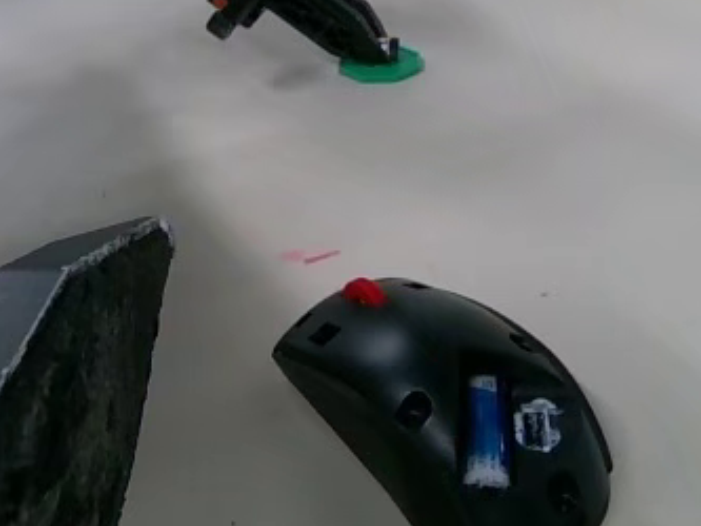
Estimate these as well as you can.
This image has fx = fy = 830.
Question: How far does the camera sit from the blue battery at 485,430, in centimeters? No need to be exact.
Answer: About 21 centimeters.

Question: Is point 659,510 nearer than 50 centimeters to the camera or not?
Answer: Yes.

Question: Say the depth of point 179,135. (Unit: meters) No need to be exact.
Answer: I'd estimate 0.40 meters.

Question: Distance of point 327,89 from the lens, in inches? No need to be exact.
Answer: Close to 17 inches.

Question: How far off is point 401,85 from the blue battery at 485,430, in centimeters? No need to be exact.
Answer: 26 centimeters

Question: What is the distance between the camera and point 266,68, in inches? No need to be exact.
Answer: Close to 18 inches.

